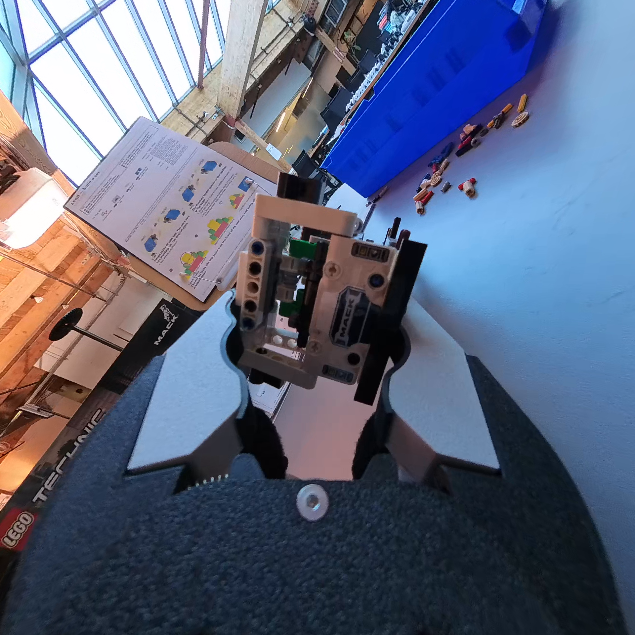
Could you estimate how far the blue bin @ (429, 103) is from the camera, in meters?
0.330m
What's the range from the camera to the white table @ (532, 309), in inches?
5.5in
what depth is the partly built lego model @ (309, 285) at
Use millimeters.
108mm
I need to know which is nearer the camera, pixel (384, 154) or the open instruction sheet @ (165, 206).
pixel (384, 154)
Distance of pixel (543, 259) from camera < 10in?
yes
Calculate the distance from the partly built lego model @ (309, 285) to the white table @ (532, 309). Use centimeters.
12.0cm
